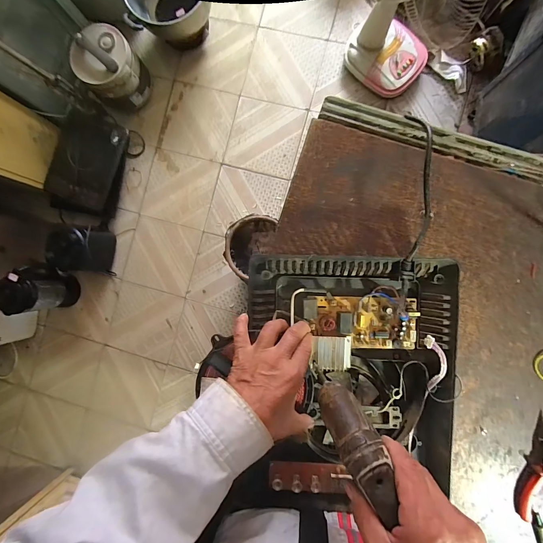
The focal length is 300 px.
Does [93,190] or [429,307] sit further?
[93,190]

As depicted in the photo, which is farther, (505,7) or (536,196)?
(505,7)

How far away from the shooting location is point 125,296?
4.032ft

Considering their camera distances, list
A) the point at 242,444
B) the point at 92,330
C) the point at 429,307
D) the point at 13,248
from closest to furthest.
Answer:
the point at 242,444 < the point at 429,307 < the point at 13,248 < the point at 92,330

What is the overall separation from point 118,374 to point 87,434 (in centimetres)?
27.0

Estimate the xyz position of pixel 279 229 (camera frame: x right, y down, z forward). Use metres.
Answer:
(0.013, -0.062, 0.446)

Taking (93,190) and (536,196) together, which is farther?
(93,190)

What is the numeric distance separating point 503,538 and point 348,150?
0.609m

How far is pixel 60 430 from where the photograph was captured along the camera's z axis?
1.192 metres

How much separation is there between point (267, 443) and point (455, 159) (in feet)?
1.502

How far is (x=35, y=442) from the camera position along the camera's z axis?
118.4cm

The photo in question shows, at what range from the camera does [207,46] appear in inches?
49.01

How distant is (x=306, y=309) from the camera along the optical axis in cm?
41.6

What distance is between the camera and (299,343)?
0.369 metres

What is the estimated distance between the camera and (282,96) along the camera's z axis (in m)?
1.235

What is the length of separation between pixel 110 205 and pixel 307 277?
1.046m

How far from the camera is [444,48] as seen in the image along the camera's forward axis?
1170 mm

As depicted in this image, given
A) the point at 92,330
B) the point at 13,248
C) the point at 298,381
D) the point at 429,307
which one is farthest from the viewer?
the point at 92,330

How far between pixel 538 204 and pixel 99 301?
53.40 inches

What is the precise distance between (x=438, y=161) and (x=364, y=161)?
10.2 cm

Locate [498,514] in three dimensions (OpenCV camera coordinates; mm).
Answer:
(329, 353, 430)

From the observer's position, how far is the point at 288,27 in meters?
1.249

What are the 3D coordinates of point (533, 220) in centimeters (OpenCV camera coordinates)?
(37.1, -7.2, 42.6)
